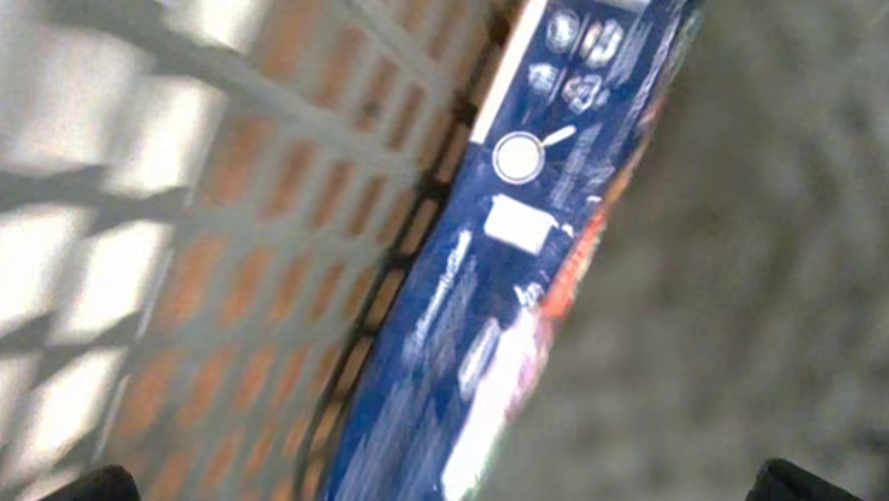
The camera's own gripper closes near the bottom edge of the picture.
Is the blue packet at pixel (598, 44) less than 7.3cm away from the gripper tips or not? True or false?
false
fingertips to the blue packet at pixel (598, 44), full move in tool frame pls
4.4cm right, 6.6cm up and 13.7cm forward
